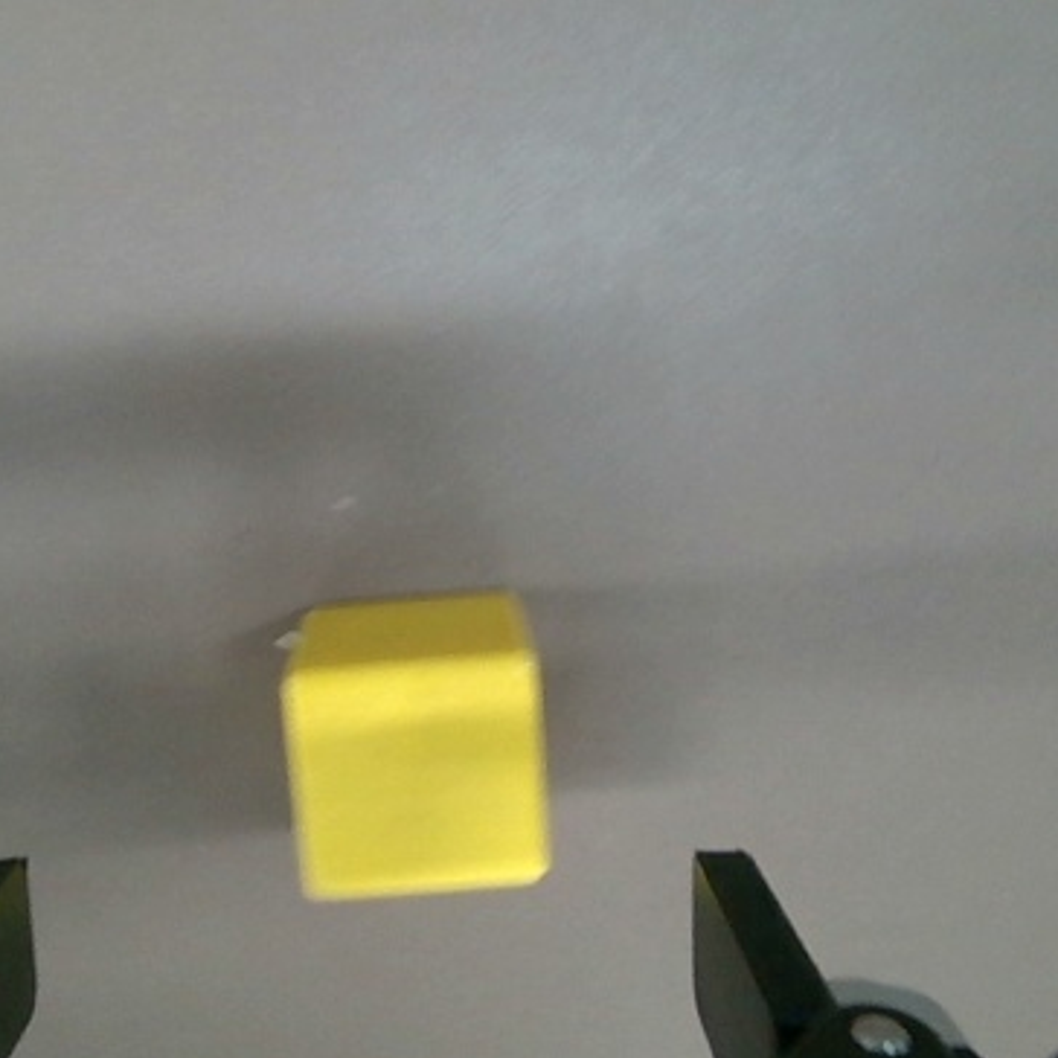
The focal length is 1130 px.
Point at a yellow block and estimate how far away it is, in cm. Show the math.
Pixel: (408, 696)
Edge pixels: (403, 602), (427, 891)
Apparent size = √((427 - 403)² + (891 - 602)²) = 290 px
Physical size ≈ 6.6 cm
Depth = focal length × physical size / apparent size = 1130 × 6.6 / 290 = 25.7 cm
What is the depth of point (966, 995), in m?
0.30
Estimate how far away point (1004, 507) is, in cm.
27.6
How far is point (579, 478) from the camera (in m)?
0.27
